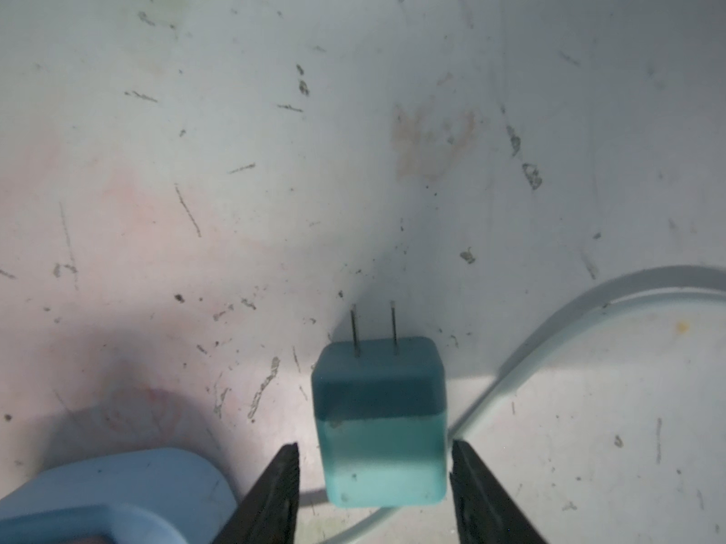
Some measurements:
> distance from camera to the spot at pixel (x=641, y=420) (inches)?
The distance from the camera to the spot at pixel (x=641, y=420) comes out to 4.3 inches.
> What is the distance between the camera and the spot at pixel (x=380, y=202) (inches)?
Along the camera's viewing axis, the spot at pixel (x=380, y=202) is 4.2 inches out.
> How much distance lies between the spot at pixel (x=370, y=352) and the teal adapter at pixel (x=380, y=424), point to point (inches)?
Measured in 3D, the distance from the spot at pixel (x=370, y=352) to the teal adapter at pixel (x=380, y=424) is 0.8 inches.
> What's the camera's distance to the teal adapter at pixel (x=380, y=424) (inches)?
The camera is separated from the teal adapter at pixel (x=380, y=424) by 3.6 inches.
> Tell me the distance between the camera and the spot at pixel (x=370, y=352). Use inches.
The spot at pixel (x=370, y=352) appears at a camera distance of 4.1 inches.
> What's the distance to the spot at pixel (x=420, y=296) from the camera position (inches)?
Looking through the camera, the spot at pixel (x=420, y=296) is about 4.3 inches away.
